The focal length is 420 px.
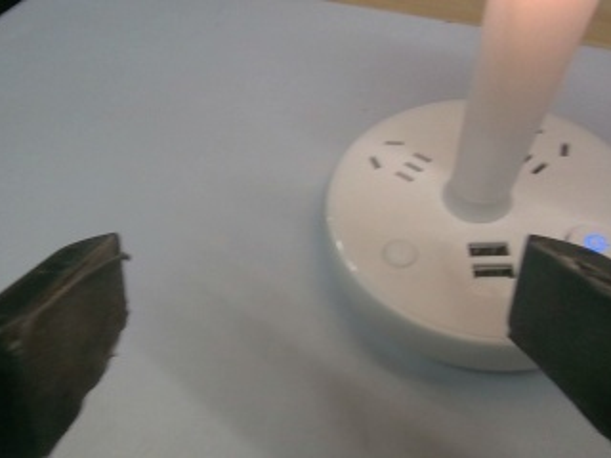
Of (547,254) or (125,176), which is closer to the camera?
(547,254)

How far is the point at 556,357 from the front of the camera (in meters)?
0.080

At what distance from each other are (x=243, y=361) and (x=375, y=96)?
0.558 feet

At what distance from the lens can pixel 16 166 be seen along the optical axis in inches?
10.12

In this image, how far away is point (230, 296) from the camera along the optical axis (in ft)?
0.613

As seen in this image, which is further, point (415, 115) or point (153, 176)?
point (153, 176)

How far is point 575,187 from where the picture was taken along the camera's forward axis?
6.34 inches

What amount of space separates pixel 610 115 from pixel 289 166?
165mm

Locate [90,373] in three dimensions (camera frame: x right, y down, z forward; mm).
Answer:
(-38, 25, 70)

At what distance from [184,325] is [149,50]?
0.775ft

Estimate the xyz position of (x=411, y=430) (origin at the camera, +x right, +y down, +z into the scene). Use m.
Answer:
(0.037, 0.071, 0.149)

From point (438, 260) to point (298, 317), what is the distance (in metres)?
0.062

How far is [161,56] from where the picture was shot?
0.308m

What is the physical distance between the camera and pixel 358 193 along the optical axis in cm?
17.3

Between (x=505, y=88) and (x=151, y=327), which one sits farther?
(x=151, y=327)

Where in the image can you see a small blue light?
(592, 239)

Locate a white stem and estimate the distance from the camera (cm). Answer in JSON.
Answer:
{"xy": [518, 86], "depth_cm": 11.3}

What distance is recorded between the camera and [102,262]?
75mm

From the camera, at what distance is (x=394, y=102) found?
24.6cm
